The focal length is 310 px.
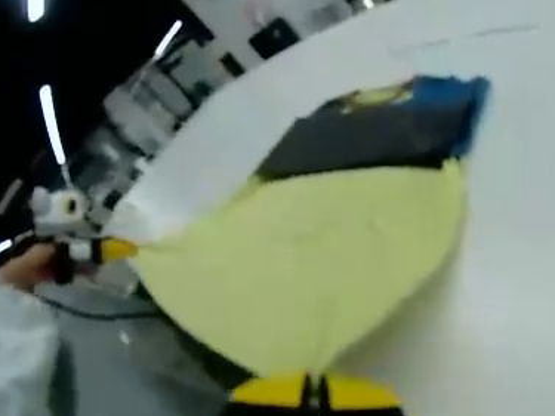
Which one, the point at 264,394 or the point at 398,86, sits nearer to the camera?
the point at 264,394

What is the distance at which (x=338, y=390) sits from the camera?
3.67 inches

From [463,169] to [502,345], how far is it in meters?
0.16

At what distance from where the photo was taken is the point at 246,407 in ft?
0.27

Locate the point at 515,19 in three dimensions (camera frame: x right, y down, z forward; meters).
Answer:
(0.398, -0.342, 0.345)

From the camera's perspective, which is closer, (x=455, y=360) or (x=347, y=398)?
(x=347, y=398)

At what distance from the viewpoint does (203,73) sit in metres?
5.25

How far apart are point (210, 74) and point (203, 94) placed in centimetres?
48.8

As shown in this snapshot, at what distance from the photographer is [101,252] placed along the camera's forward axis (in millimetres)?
390

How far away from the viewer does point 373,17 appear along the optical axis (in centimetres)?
91.7

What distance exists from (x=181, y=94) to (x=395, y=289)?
20.535ft

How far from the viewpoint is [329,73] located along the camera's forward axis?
695 mm

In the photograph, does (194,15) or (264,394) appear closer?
(264,394)

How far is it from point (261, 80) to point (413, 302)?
1.20 metres

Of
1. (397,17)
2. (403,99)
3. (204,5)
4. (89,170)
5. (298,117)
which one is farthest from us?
(89,170)

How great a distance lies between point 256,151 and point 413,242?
46.0cm

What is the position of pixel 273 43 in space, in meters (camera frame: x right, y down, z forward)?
(-0.070, -1.488, 2.533)

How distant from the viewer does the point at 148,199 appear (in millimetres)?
1067

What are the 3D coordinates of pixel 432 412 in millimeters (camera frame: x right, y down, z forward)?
(88, 119, 136)

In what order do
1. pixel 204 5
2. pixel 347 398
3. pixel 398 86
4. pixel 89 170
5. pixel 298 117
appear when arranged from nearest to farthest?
pixel 347 398
pixel 398 86
pixel 298 117
pixel 204 5
pixel 89 170

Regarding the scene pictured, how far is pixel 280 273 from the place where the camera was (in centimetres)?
24.5

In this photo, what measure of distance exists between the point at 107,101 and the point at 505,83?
19.823ft

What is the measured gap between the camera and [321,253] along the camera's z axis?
0.764 feet
